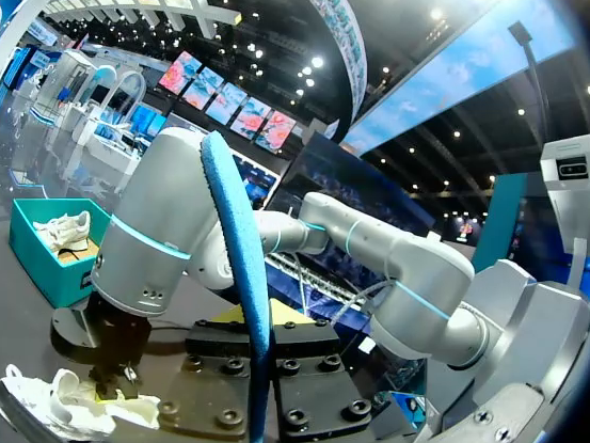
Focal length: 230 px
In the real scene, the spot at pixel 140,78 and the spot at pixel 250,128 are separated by 144 in, point to point.
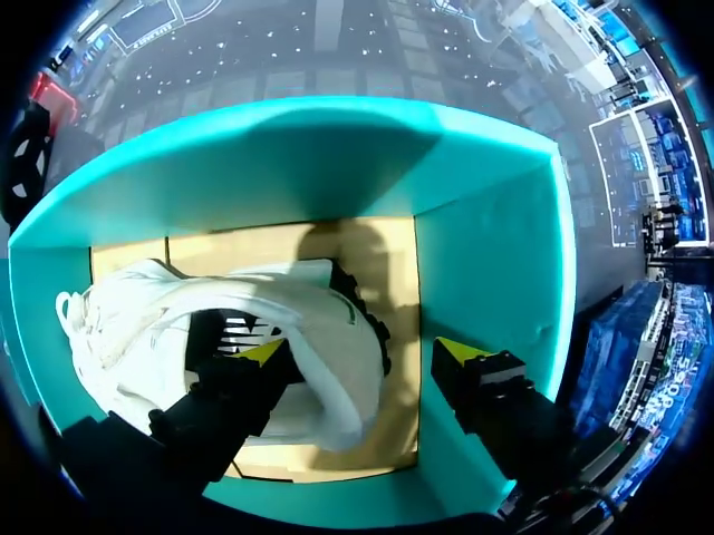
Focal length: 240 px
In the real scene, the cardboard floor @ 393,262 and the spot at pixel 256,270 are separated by 4 in, point to point.
